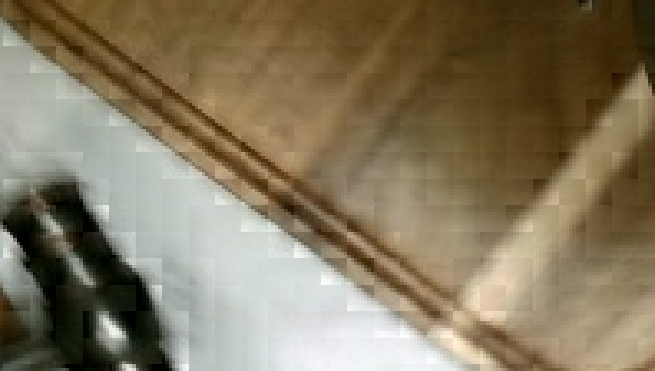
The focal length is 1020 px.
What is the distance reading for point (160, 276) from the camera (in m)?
0.363

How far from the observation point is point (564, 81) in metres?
0.346

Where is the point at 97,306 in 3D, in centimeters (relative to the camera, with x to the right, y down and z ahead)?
(-6.0, 3.2, 27.9)

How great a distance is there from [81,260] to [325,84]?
0.345 ft

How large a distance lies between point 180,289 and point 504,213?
0.381 ft

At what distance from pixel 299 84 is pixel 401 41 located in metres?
0.037

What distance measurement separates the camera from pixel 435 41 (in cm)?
34.3

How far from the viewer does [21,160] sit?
359mm

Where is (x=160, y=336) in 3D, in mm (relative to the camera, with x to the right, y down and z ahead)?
(-46, 41, 288)

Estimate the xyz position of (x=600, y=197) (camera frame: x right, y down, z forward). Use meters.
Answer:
(0.095, 0.004, 0.350)

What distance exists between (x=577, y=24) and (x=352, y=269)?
11.4 centimetres

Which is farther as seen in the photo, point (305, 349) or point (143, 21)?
point (305, 349)

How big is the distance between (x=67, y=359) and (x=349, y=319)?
0.369 feet

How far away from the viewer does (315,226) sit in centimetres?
34.8

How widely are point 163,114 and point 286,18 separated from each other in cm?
5.1

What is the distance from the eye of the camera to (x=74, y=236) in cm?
28.0

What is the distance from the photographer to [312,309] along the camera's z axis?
0.365 meters

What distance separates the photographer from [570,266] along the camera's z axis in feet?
1.154

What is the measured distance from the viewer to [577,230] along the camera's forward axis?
0.351 meters

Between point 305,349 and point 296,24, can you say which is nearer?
point 296,24

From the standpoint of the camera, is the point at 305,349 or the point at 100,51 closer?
the point at 100,51
